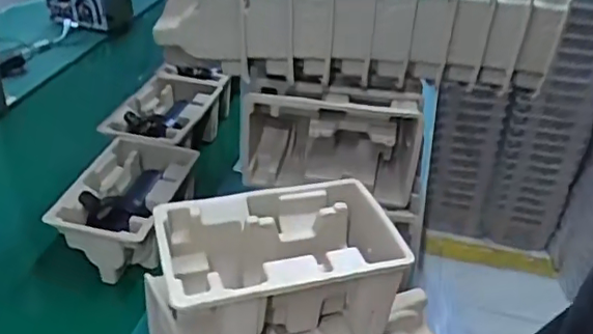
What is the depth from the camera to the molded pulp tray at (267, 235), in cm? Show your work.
Edges: (161, 265), (400, 234)
True size across the line of sight ≈ 23.4 cm
Apparent size = √((400 − 161)² + (265 − 234)²) = 241 px
Focal length ≈ 600 px
Depth = focal length × true size ÷ apparent size = 600 × 23.4 ÷ 241 = 58.3 cm
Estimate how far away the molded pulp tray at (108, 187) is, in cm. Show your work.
Edges: (196, 150), (91, 263)
True size across the line of sight ≈ 22.4 cm
Apparent size = √((196 − 91)² + (263 − 150)²) = 154 px
Depth = focal length × true size ÷ apparent size = 600 × 22.4 ÷ 154 = 87.3 cm
